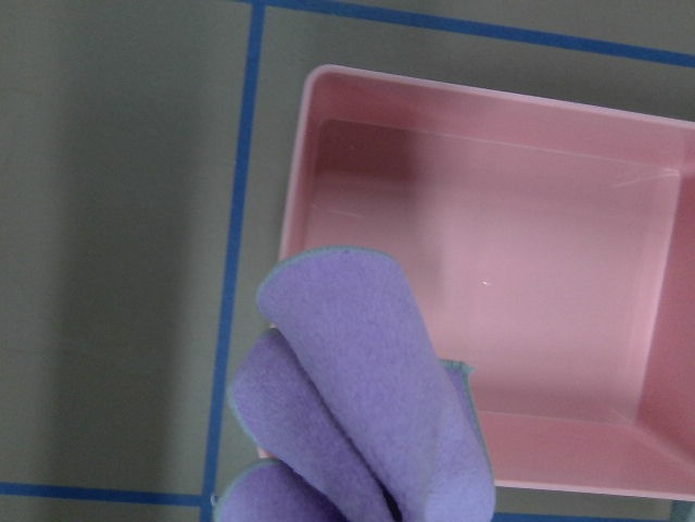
The camera sees the cloth near (348, 380) at a depth of 13.1 centimetres.
The pink bin near (490, 273) has a depth from the camera of 40.2 centimetres.
In camera coordinates, point (440, 311) has a depth of 40.2 centimetres.
The direct distance between the cloth near (348, 380) and the pink bin near (490, 273) works out to 29.5 centimetres.
The Euclidean distance from point (106, 219) to point (216, 343) measures 12.5 centimetres.
The camera is separated from point (418, 97) by 31.1 centimetres.
